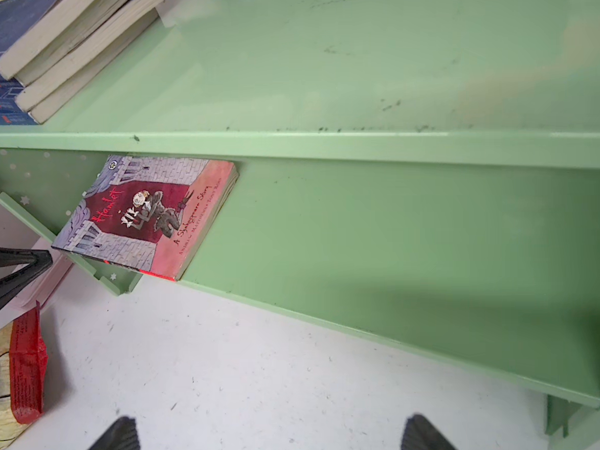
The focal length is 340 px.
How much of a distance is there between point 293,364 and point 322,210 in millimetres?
157

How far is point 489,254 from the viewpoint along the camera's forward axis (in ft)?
0.79

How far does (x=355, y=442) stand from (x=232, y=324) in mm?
178

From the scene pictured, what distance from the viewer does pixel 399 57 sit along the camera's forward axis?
13.1cm

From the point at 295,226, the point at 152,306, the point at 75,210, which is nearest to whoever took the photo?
the point at 295,226

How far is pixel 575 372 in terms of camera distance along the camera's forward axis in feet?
0.62

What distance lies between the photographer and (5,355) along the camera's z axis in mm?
406

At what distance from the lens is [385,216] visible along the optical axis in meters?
0.28

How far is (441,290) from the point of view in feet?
0.77

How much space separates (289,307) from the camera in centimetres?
25.3

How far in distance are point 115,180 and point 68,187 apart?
5.6 cm

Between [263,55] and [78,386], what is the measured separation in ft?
1.45

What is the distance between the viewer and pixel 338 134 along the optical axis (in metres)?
0.11

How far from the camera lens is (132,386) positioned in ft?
1.26

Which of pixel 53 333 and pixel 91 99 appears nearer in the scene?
pixel 91 99

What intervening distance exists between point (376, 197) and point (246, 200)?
0.402 ft

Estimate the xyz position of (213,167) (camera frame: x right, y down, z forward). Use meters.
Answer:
(-0.092, -0.055, 0.358)

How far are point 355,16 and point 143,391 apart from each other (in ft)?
1.32

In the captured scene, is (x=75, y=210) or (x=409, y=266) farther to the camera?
(x=75, y=210)

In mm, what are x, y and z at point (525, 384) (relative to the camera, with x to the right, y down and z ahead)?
(121, 81, 196)

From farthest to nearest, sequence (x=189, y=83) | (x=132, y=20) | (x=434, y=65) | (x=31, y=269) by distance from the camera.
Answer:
1. (x=31, y=269)
2. (x=132, y=20)
3. (x=189, y=83)
4. (x=434, y=65)

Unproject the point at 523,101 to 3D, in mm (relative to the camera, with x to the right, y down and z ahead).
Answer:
(59, -31, 100)

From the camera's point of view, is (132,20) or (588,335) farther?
(132,20)
